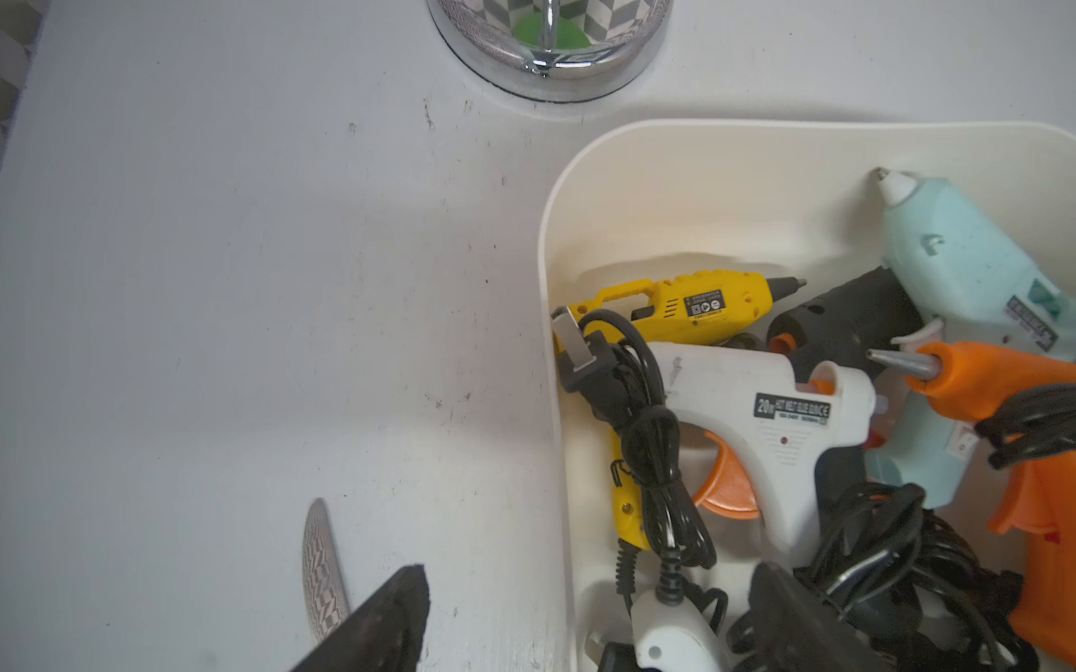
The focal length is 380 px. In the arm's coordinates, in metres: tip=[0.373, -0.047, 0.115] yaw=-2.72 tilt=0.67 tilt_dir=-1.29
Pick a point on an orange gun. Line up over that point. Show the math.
Orange gun: at (969, 376)
Spot straight below the gripper: (536, 493)
Gap right in the image ~ 0.165 m
Gap up in the image ~ 0.049 m
Image right, in the arm's axes = (cos(yaw), sin(yaw)) = (cos(-2.72), sin(-2.72)) = (-0.912, -0.409)
Image up, in the arm's axes = (-sin(yaw), cos(yaw)) = (0.409, -0.912)
Move = gap right * image right + gap up * image up = 0.165 * (-0.912, -0.409) + 0.049 * (0.409, -0.912) = (-0.130, -0.112) m
Target = tip + move = (0.373, -0.047) + (-0.130, -0.112) = (0.243, -0.159) m
Length of the move = sqrt((-0.130)**2 + (-0.112)**2) = 0.172 m
Lined up before the move (within 0.02 m)? 0.172 >= 0.02, so no
